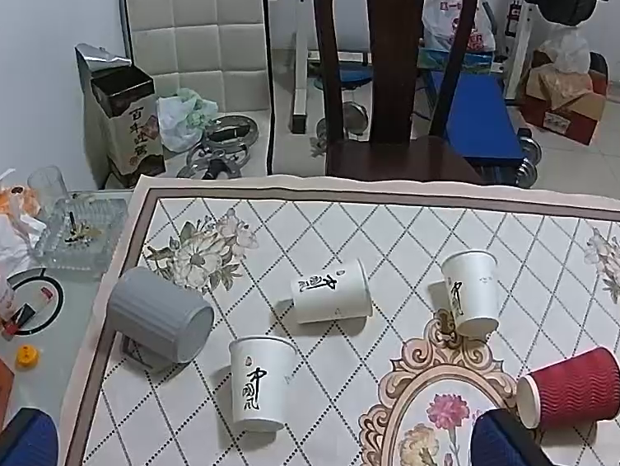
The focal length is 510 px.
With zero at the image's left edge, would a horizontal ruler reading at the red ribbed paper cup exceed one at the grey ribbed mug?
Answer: yes
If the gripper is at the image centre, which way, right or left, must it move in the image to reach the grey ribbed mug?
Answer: left
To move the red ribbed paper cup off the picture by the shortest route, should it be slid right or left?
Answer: right
